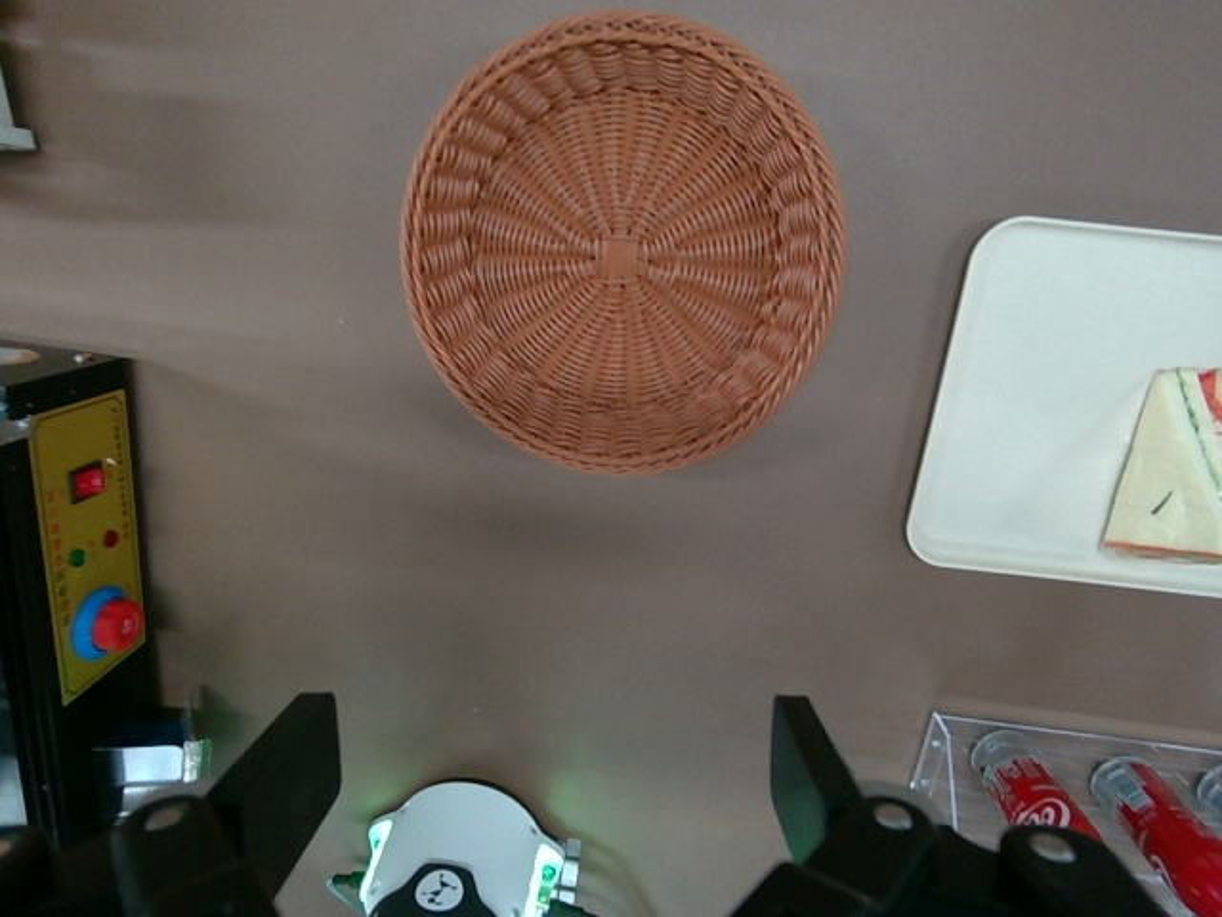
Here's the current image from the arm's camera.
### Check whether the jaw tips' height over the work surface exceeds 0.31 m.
Yes.

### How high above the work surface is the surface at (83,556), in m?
~0.080 m.

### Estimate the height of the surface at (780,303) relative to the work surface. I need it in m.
~0.025 m.

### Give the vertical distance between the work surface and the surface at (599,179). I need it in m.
~0.016 m.

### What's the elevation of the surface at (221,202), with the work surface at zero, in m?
~0.000 m.

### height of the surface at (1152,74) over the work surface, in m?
~0.000 m.

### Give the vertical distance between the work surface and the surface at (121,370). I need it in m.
~0.018 m.

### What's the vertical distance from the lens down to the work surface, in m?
~0.560 m.

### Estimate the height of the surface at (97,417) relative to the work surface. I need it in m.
~0.051 m.

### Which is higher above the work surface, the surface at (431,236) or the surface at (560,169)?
The surface at (431,236).

